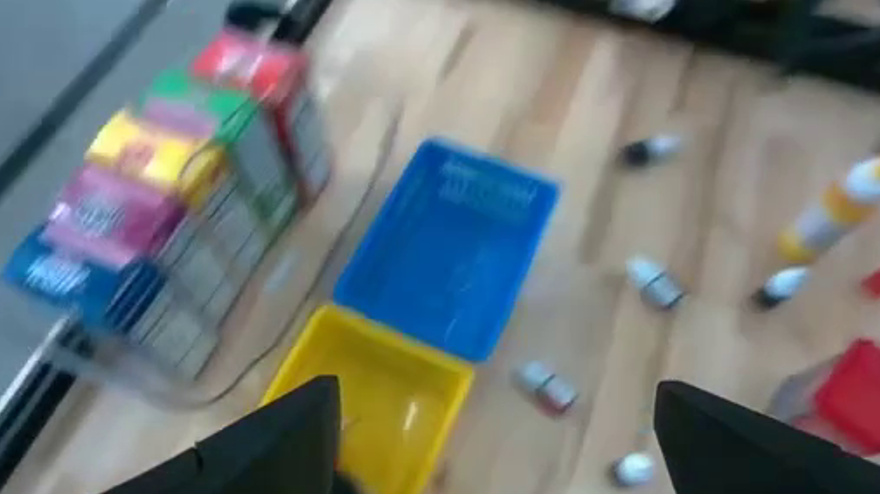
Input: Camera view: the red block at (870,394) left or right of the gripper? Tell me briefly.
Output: Pretty sure it's right.
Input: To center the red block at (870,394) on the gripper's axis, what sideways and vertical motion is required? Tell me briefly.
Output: Shift 23.7 cm to the right and 10.6 cm down.
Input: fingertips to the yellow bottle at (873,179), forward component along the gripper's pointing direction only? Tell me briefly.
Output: It's 28.6 cm.
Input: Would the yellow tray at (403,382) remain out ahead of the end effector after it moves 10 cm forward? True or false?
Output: true
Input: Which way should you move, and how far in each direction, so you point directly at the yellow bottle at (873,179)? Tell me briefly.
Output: 27.5 cm to the right and 0.7 cm up, roughly.
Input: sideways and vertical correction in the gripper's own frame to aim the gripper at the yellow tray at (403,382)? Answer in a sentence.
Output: It's 4.4 cm to the left and 13.4 cm down in the gripper's frame.
